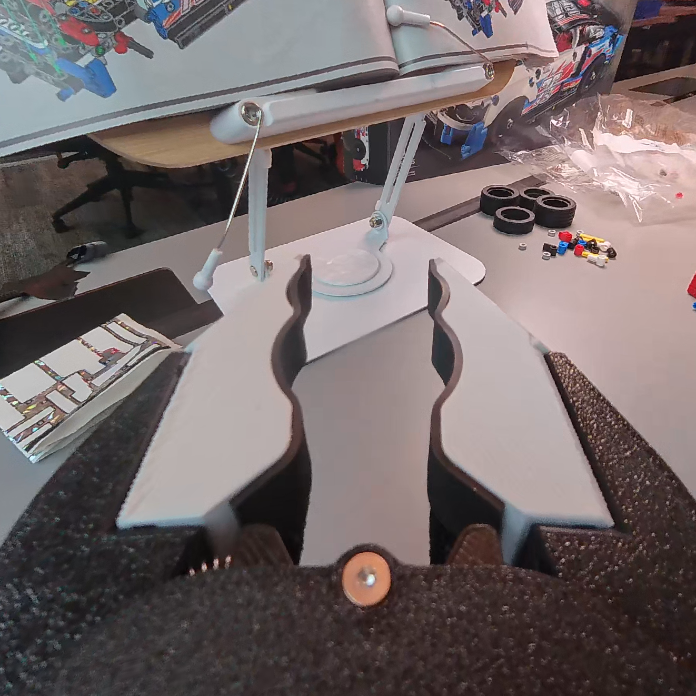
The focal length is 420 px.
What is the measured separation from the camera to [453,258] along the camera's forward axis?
396 mm

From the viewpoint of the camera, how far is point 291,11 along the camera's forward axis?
8.02 inches

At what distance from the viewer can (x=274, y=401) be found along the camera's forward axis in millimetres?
84

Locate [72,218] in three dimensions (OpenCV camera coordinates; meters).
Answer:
(-1.380, -0.668, 2.187)

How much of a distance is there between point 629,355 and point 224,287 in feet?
1.079

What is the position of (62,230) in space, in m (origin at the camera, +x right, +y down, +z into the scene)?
(-1.351, -0.571, 2.076)

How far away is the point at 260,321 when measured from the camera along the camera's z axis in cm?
10.5

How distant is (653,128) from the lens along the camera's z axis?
1.729ft

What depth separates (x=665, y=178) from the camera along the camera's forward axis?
1.531ft

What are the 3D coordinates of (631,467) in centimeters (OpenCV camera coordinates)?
(4.7, 1.9, 6.9)

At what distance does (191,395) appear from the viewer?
8.6 cm

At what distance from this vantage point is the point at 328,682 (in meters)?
0.047

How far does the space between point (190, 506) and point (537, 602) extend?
0.161 ft

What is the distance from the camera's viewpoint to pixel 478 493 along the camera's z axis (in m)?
0.069
